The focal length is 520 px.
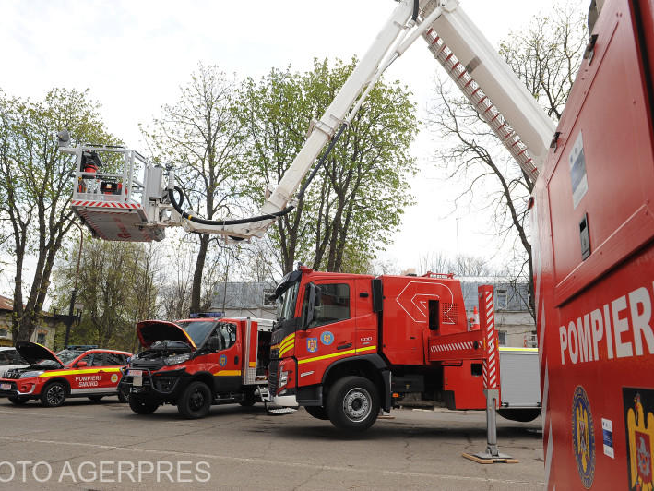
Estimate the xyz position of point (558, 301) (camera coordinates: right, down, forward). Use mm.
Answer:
(1155, 278, 2584)

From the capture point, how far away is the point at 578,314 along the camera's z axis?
216 centimetres

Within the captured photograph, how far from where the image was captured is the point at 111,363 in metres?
16.7

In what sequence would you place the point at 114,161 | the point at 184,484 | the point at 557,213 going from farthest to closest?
the point at 114,161
the point at 184,484
the point at 557,213

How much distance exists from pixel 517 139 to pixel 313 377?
5.53 meters

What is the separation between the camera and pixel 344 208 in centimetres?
2389

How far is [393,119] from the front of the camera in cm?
2279

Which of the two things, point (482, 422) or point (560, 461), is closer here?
point (560, 461)

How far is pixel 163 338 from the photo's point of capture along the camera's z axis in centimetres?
1290

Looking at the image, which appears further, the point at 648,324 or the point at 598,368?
the point at 598,368

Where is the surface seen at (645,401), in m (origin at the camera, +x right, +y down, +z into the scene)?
(0.88, 0.43, 1.43)

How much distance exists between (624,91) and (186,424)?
11650 mm

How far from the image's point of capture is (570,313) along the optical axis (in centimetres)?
233

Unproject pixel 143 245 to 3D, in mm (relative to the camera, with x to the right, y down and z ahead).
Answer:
(-14597, -38, 41900)

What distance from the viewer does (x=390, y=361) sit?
10001 mm

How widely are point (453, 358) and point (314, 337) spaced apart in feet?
8.30

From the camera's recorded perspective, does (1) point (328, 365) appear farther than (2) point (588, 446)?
Yes

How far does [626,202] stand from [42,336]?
61837mm

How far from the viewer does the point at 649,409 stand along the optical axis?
1405 mm

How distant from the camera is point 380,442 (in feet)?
31.3

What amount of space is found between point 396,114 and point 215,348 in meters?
14.2

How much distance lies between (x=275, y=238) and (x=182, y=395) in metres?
12.4

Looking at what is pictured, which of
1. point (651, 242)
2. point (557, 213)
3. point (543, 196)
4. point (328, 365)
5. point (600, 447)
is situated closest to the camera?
point (651, 242)
